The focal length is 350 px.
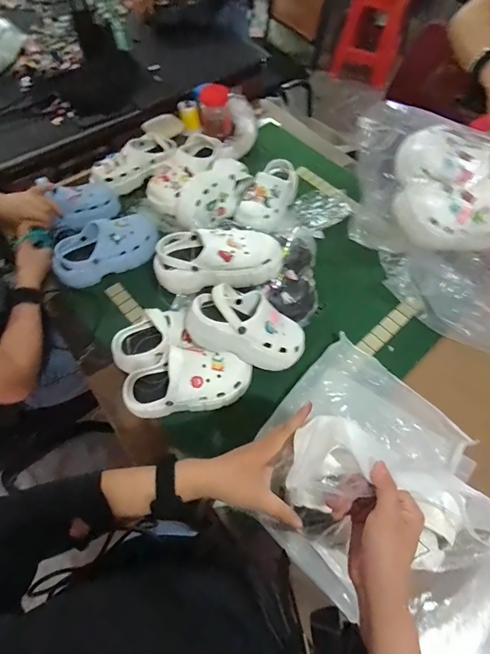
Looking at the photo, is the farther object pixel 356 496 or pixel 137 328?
pixel 137 328

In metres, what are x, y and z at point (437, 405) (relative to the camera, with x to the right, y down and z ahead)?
(0.558, 0.227, 1.024)

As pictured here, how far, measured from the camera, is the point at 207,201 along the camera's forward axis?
2.848ft

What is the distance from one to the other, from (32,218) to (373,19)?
2.246m

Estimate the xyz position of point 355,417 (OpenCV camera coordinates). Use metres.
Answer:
(0.216, 0.177, 0.691)

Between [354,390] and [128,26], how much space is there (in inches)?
52.05

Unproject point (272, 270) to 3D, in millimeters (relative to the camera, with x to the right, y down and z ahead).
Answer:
(55, -111, 697)

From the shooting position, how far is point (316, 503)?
391mm

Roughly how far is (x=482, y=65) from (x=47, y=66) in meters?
1.163

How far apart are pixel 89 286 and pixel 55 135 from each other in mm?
473

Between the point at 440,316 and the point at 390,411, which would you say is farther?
the point at 440,316

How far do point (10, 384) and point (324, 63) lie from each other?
93.23 inches

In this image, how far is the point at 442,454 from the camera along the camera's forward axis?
0.665m

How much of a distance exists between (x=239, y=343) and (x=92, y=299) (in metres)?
0.418

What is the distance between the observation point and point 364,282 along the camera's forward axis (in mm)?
992

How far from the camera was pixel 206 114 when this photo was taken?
1059 millimetres

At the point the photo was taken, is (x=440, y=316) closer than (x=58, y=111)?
Yes

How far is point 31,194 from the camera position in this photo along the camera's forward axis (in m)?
0.813

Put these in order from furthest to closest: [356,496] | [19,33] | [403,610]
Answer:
1. [19,33]
2. [356,496]
3. [403,610]

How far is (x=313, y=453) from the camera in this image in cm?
36.5

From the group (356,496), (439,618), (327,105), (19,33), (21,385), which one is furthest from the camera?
(327,105)

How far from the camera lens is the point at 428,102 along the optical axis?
1.404 m

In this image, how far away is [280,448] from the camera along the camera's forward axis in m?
0.414
